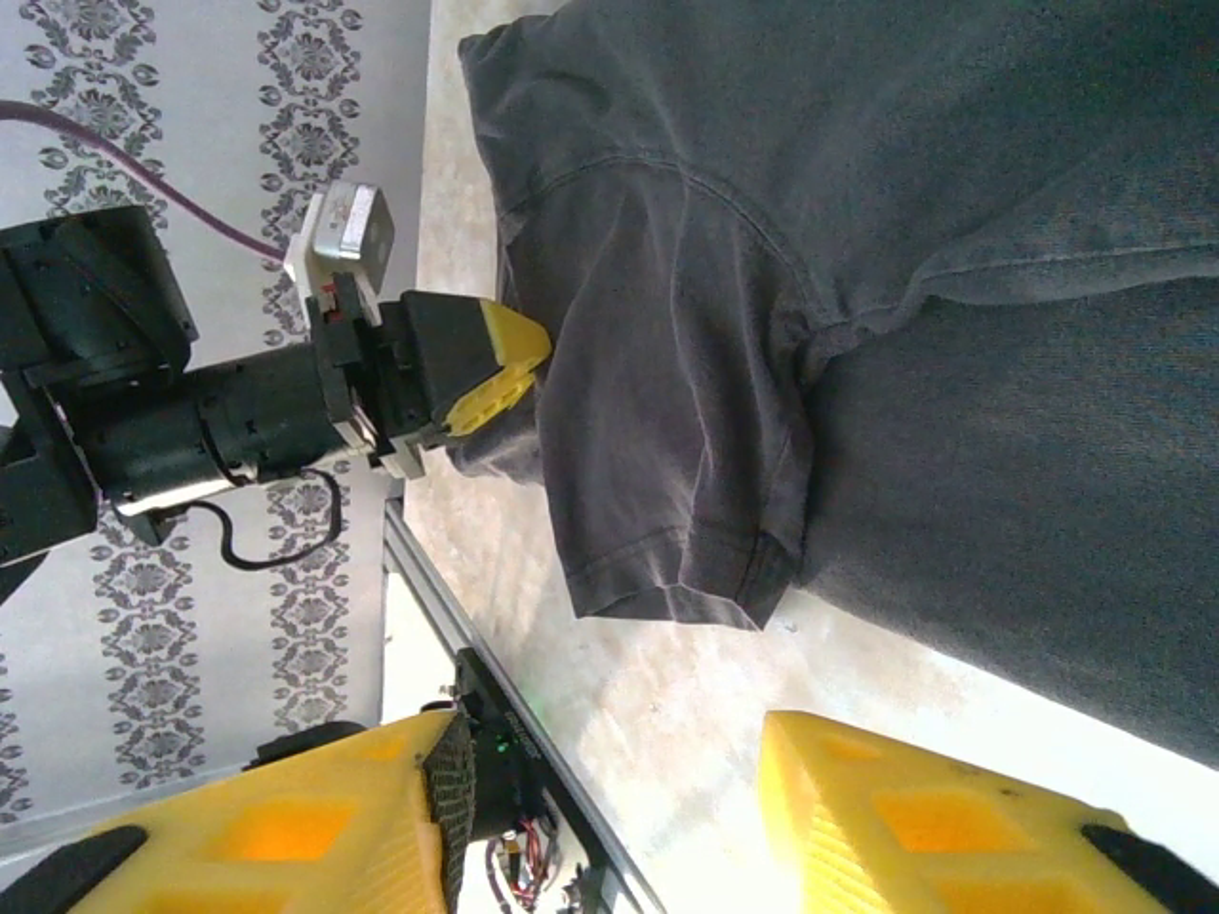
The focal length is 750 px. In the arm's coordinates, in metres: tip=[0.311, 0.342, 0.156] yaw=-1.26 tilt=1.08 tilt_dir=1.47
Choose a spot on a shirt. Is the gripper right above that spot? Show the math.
Shirt: at (915, 286)
Where the gripper would land: (1156, 592)
Offset right in the picture ≈ -0.053 m
Offset up in the picture ≈ 0.072 m
Picture right, in the arm's axes = (cos(yaw), sin(yaw)) = (cos(-1.26), sin(-1.26)) = (0.306, -0.952)
Picture up, in the arm's axes = (-sin(yaw), cos(yaw)) = (0.952, 0.306)
Move = offset right × picture right + offset up × picture up = -0.053 × (0.306, -0.952) + 0.072 × (0.952, 0.306) = (0.052, 0.072) m
Goal = tip + move = (0.311, 0.342) + (0.052, 0.072) = (0.363, 0.414) m
Distance to move = √(0.052² + 0.072²) = 0.089 m
Lined up (within 0.02 m)? 0.089 ≥ 0.02, so no
